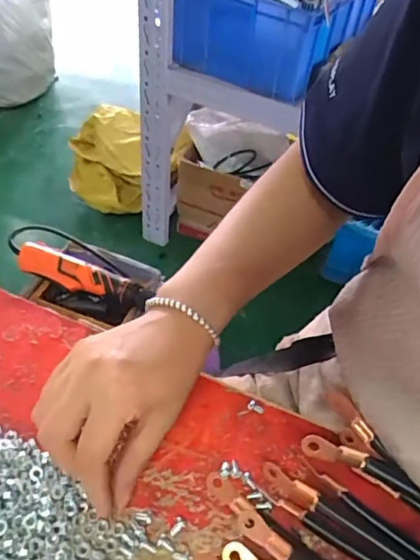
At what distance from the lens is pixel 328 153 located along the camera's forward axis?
12.87 inches

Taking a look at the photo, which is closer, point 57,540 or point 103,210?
point 57,540

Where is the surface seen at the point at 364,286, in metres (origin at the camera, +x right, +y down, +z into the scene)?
(0.127, 0.005, 0.410)

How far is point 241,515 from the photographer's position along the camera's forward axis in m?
0.310

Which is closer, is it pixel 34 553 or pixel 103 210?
pixel 34 553

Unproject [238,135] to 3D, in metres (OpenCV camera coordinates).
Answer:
(0.088, -0.442, 1.537)

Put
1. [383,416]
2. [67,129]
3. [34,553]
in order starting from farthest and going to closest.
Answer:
[67,129], [383,416], [34,553]

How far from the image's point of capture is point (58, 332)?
0.398 metres

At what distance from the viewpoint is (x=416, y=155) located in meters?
0.274

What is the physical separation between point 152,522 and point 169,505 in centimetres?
1.4

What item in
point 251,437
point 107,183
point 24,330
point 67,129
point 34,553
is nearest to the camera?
point 34,553

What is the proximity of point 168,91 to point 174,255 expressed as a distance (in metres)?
0.546

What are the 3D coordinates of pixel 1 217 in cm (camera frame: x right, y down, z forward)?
(-73.8, -22.2, 180.5)

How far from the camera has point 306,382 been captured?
45.1 cm

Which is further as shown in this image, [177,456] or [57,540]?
[177,456]

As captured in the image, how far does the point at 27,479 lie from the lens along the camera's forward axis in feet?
1.018

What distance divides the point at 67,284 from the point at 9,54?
1.712 m

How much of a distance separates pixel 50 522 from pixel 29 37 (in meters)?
2.210

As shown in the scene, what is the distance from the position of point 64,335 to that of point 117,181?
1375 millimetres

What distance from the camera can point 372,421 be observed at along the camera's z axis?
32.1 cm

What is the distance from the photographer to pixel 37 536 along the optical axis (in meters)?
0.288

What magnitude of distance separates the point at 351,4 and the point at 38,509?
4.236 feet

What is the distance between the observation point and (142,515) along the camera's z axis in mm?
307
